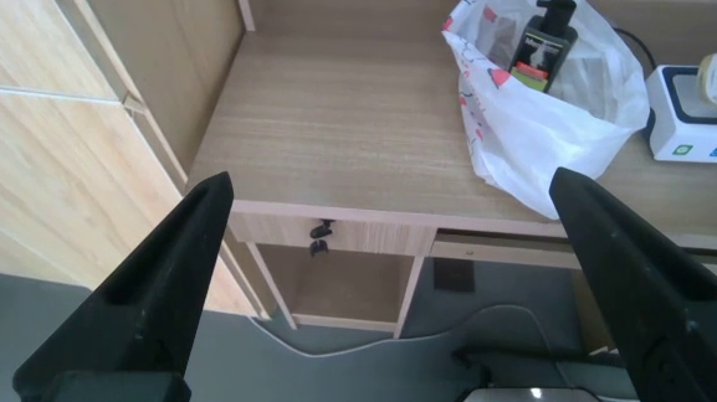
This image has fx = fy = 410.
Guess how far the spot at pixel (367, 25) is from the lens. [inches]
26.3 inches.
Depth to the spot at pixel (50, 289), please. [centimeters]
115.2 centimeters.
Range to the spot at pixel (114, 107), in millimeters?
425 millimeters.
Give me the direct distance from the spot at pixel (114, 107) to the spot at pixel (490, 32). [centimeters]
49.2 centimeters.
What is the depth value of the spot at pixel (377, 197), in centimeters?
48.3 centimeters.
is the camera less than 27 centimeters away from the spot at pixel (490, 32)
No.
